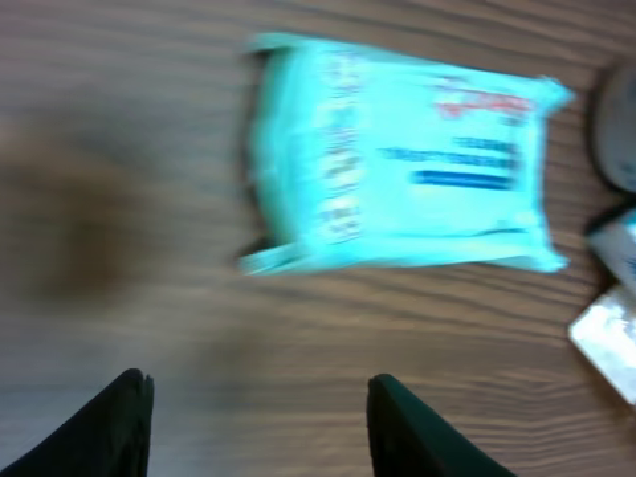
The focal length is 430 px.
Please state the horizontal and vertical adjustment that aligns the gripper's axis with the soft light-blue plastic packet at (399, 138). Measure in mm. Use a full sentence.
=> To center the soft light-blue plastic packet at (399, 138) on the tool axis, the gripper moves 41 mm right and 42 mm up.
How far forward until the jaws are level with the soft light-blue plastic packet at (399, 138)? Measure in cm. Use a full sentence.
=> The forward offset of the soft light-blue plastic packet at (399, 138) from the gripper's fingertips along the gripper's axis is 6.8 cm.
